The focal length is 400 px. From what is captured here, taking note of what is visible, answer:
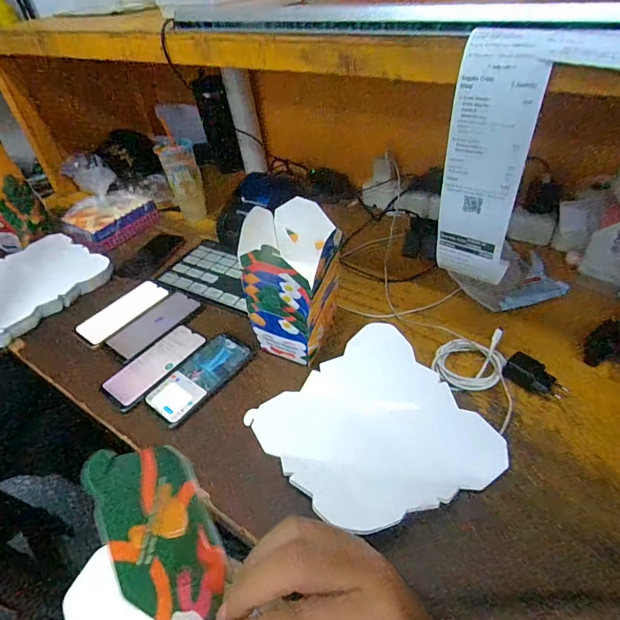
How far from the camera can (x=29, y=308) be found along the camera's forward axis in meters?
0.73

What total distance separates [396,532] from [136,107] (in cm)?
112.2

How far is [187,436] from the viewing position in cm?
55.3

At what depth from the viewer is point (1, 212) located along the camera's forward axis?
83.2 cm

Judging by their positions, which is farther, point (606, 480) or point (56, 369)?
point (56, 369)

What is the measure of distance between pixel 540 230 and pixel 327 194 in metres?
0.49

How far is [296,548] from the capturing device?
224 mm

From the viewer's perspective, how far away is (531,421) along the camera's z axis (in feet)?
1.72

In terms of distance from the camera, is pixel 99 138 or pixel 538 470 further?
pixel 99 138

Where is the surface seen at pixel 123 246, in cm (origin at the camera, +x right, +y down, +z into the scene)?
(-41.6, -14.2, 90.2)

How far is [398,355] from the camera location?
56.1 cm

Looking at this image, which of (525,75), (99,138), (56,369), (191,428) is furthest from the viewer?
(99,138)

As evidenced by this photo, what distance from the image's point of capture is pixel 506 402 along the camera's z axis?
0.54 meters

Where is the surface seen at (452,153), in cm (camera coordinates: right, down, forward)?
(15.3, -16.8, 43.5)

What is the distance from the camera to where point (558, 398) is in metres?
0.54

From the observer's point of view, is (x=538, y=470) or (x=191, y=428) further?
(x=191, y=428)

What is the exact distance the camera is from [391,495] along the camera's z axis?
1.492 ft

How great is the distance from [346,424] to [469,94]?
41.0 cm

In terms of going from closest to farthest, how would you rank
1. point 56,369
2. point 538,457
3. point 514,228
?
point 538,457 → point 56,369 → point 514,228

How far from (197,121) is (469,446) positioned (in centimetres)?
99.9

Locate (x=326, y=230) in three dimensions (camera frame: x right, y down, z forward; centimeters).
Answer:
(2.2, -10.5, 53.3)

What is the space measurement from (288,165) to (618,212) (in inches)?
28.35

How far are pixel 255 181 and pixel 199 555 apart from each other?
1.00 metres
